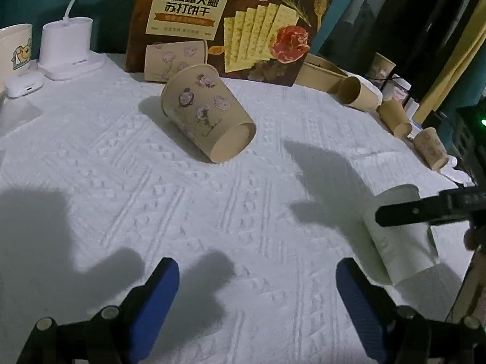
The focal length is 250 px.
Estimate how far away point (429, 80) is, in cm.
89.2
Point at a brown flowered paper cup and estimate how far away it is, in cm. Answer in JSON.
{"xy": [206, 121], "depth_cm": 21.5}
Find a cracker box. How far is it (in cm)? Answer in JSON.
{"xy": [231, 11], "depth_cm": 31.6}
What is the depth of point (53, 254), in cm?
12.6
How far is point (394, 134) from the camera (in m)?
0.532
